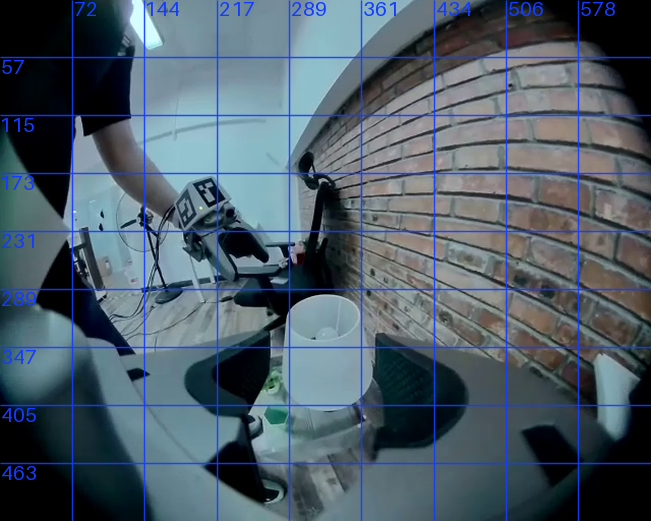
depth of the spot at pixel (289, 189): 193.3 centimetres.
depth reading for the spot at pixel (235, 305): 151.4 centimetres.
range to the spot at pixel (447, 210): 32.6 centimetres.
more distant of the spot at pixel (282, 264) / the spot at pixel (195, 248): The spot at pixel (282, 264).
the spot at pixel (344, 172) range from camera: 77.9 centimetres.
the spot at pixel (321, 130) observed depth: 94.7 centimetres.
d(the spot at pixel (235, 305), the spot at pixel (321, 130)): 181.4 centimetres.
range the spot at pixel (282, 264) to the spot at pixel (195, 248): 92.1 centimetres.
